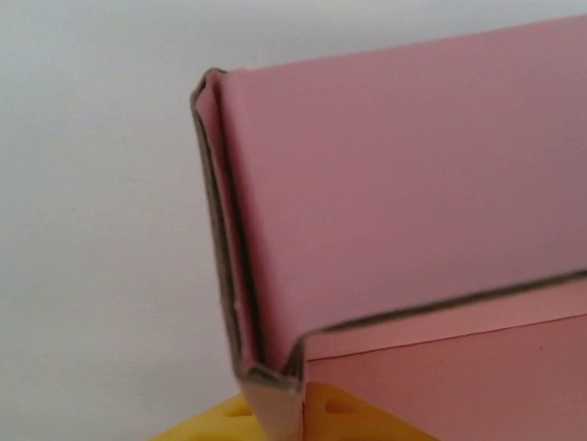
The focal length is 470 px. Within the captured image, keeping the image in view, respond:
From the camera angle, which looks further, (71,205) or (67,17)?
(67,17)

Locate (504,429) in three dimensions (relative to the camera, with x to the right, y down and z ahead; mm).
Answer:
(47, 46, 100)

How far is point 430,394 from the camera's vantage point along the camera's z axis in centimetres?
10.0

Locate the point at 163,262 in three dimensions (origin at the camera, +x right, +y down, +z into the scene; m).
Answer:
(-0.061, 0.020, 0.218)

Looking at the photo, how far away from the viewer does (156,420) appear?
196 mm

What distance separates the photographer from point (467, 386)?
0.101 m

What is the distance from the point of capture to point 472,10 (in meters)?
0.304

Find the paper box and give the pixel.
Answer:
[450, 231]

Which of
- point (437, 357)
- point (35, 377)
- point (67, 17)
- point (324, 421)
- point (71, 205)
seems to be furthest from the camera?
point (67, 17)

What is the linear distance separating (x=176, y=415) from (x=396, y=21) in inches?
9.89

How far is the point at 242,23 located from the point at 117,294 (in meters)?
0.164

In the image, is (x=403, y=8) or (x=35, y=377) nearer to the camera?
(x=35, y=377)

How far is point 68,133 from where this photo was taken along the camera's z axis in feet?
0.749

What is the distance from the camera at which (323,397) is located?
8.5cm

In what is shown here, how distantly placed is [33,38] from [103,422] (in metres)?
0.192

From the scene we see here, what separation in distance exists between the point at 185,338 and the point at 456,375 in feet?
0.455

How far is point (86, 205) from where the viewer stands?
0.720 ft

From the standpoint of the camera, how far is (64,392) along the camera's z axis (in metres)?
0.193
